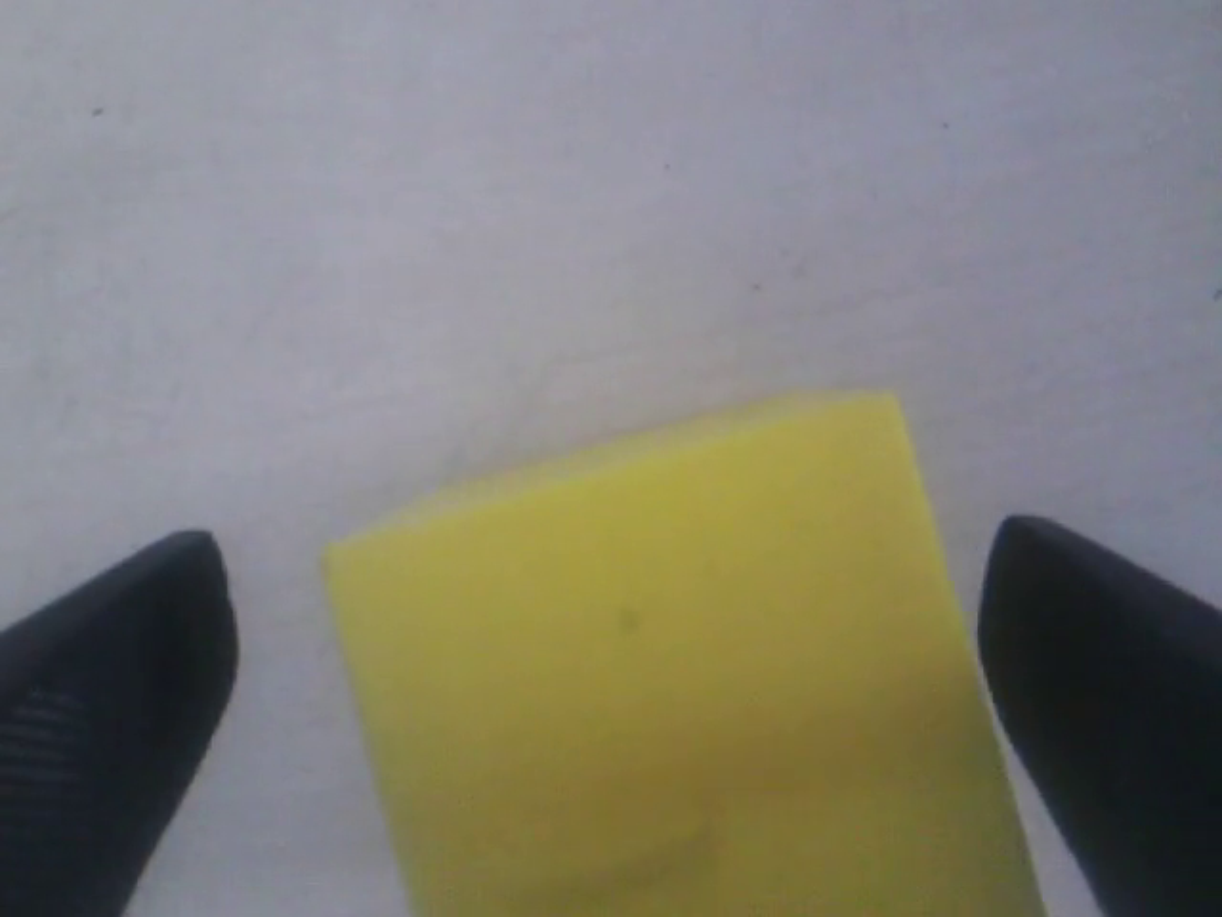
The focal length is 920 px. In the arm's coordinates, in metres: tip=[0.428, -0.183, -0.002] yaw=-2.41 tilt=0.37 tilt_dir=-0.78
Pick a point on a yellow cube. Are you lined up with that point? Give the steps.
Yellow cube: at (663, 673)
Going straight down, the gripper lands at: (595, 632)
Error right in the image: about 0.006 m
Error up in the image: about 0.002 m
Image right, in the arm's axes = (cos(yaw), sin(yaw)) = (cos(-2.41), sin(-2.41)) = (-0.744, -0.668)
Image up, in the arm's axes = (-sin(yaw), cos(yaw)) = (0.668, -0.744)
Move = error right * image right + error up * image up = 0.006 * (-0.744, -0.668) + 0.002 * (0.668, -0.744) = (-0.003, -0.005) m
Target = tip + move = (0.428, -0.183) + (-0.003, -0.005) = (0.425, -0.188) m
Distance to move = sqrt((-0.003)^2 + (-0.005)^2) = 0.006 m
Lined up (within 0.02 m)? 0.006 < 0.02, so yes
